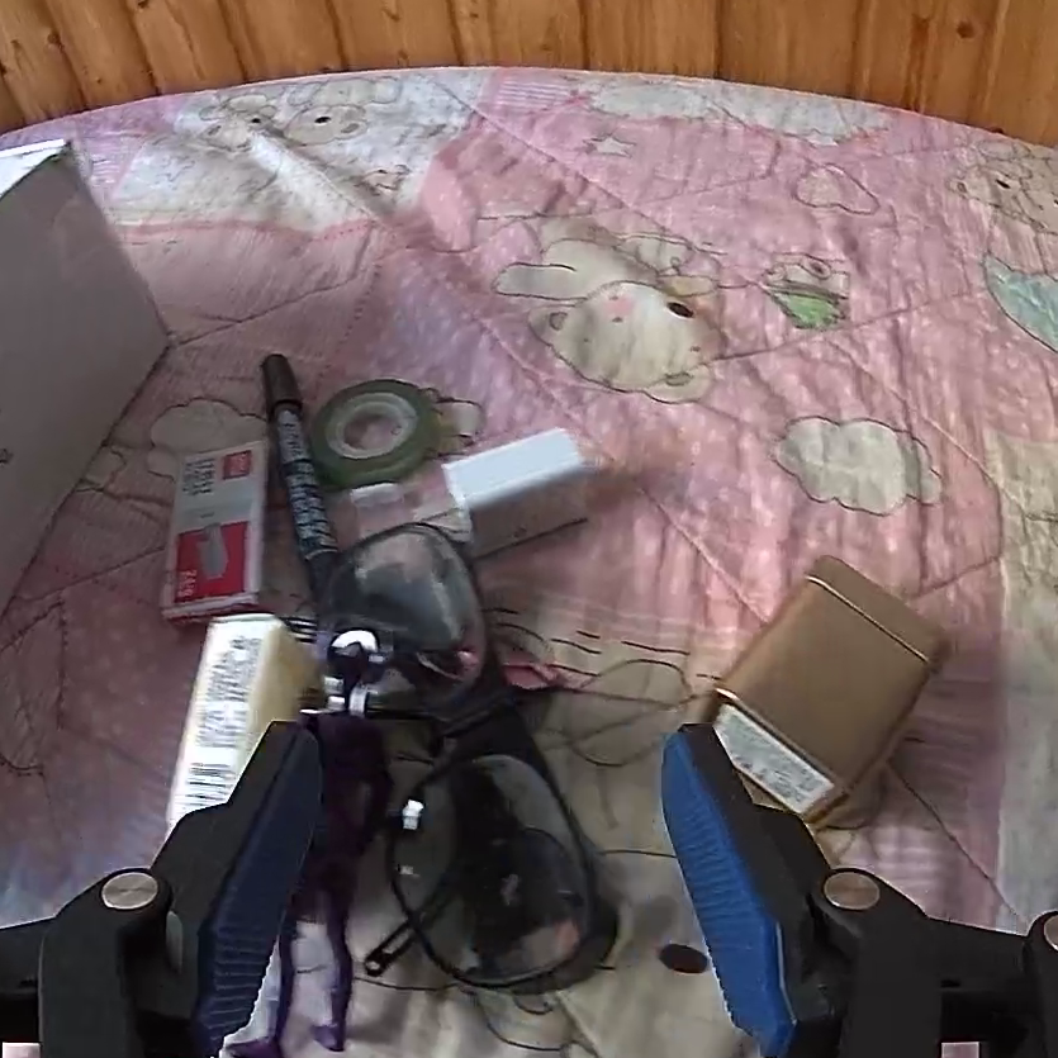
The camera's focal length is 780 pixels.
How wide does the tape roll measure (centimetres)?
5.0 cm.
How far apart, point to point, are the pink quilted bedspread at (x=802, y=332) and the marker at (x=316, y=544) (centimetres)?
21.4 cm.
